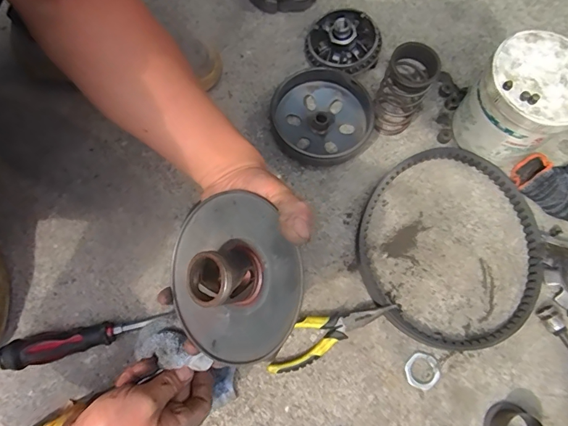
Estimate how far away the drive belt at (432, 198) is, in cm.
50.9
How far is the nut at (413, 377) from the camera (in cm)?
47.2
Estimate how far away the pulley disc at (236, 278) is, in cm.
33.9
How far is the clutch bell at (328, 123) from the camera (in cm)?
55.8
